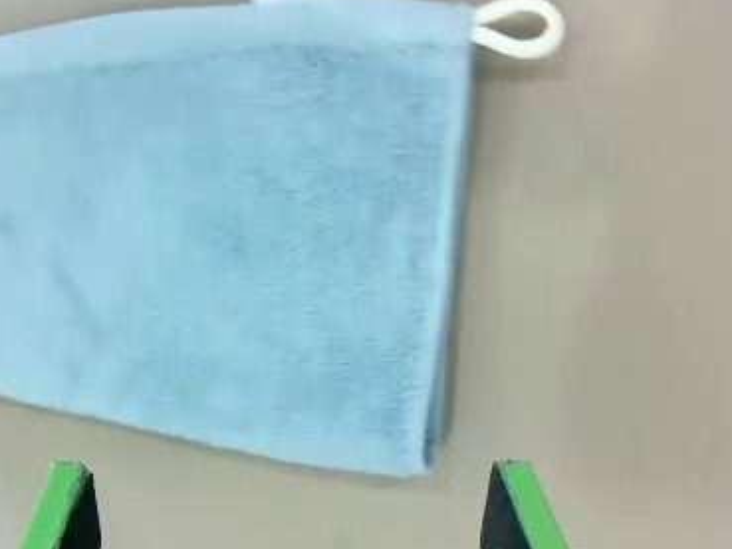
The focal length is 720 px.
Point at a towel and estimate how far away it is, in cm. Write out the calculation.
Location: (175, 222)
Endpoints: (133, 425), (173, 10)
Size in pixels = √((173 - 133)² + (425 - 10)²) = 417 px
Physical size ≈ 18.4 cm
Depth = focal length · physical size / size in pixels = 720 · 18.4 / 417 = 31.8 cm
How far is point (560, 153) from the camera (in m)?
0.228
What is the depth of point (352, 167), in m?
0.260
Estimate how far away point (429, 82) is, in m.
0.242
